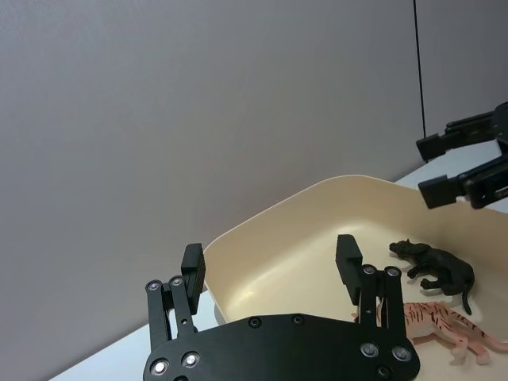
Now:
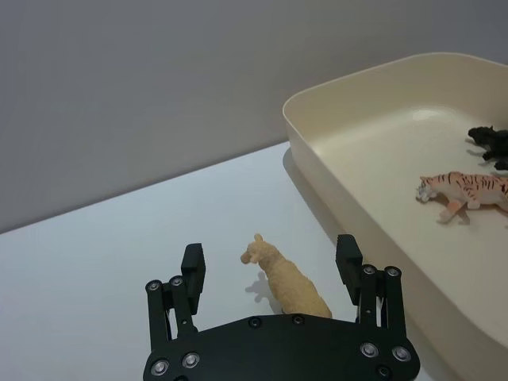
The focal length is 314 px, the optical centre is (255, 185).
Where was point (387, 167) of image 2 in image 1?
[320, 302]
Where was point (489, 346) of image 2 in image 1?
out of view
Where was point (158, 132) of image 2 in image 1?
[64, 310]
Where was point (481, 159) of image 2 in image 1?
[407, 277]
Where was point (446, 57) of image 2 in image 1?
[350, 177]
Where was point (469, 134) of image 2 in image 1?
[390, 249]
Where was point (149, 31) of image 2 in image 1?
[40, 213]
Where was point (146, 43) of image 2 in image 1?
[37, 225]
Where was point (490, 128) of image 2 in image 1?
[407, 241]
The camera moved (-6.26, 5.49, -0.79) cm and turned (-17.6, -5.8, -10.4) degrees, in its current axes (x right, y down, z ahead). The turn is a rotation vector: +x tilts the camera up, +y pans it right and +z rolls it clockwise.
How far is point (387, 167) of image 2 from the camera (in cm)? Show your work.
Match in image 1: (320, 302)
Lens distortion: small
Without the rotation = (320, 302) rotated by (17.6, 5.8, 10.4) degrees = (335, 214)
Parallax in x = 335 - 387 = -52 px
Pixels from centre = 335 - 255 = 80 px
Depth = (focal length · move right - pixels from centre · move ahead) / parallax = (314 · (-6.26) - 80 · (-0.79)) / (-52) = (-1965.64 - (-63.2)) / (-52) = -1902.44 / (-52) = 36.6 cm
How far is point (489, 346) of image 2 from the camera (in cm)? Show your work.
Match in image 1: out of view, so can't triangulate
Depth by eye ≈ 15.0 cm
